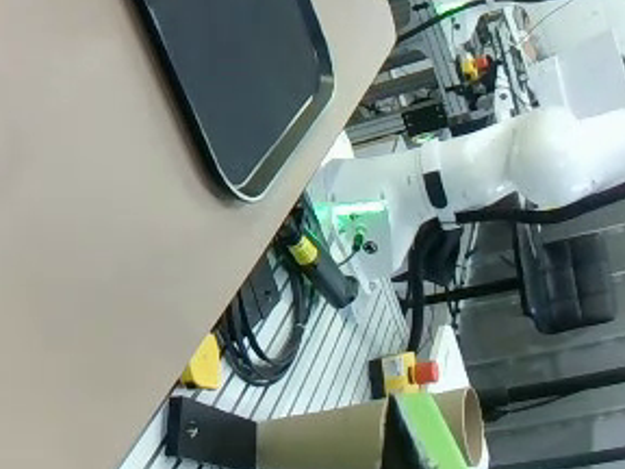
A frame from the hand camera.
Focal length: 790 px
The z-distance from the camera to the point at x=578, y=305 is 3.470m.
The point at x=352, y=424 sits 0.831m from the camera.
From the lens, the point at x=37, y=189 is about 0.422m away.
Measured from the camera, the point at x=482, y=46 is 2.879m away.
As for the point at x=44, y=129 and the point at x=415, y=174, the farther away is the point at x=415, y=174.
The real-world distance between the point at x=44, y=129 and the point at x=430, y=350 is approximately 1.068m.
